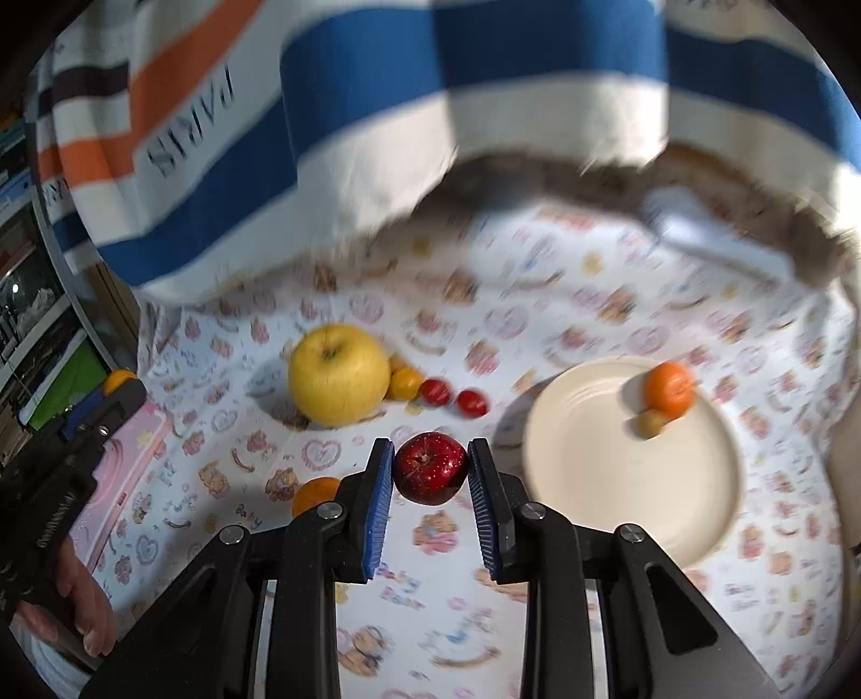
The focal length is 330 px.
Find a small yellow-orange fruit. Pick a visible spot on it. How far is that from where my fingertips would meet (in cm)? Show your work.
Where the fingertips would meet: at (433, 453), depth ~ 12.9 cm
Small yellow-orange fruit: at (407, 382), depth ~ 28.5 cm
Forward = object depth - fingertip depth = 28.5 - 12.9 = 15.6 cm
Right of the fingertips ~ -2.1 cm
Down from the fingertips ~ -1.9 cm
Total distance = sqrt(forward**2 + right**2 + down**2) = sqrt(15.6**2 + (-2.1)**2 + (-1.9)**2) = 15.9 cm
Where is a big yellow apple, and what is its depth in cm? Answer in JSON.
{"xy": [338, 374], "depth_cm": 23.8}
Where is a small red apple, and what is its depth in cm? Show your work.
Position in the image: (429, 467)
Opposite edges: (396, 455), (463, 481)
Size in pixels = sqrt((463 - 396)**2 + (481 - 455)**2) = 72 px
Real size ~ 2.5 cm
Depth = focal length * real size / size in pixels = 330 * 2.5 / 72 = 11.5 cm
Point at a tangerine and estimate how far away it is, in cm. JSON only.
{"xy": [669, 386], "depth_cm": 21.9}
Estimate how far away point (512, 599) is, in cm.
16.5
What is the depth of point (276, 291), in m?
0.33
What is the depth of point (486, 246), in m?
0.23
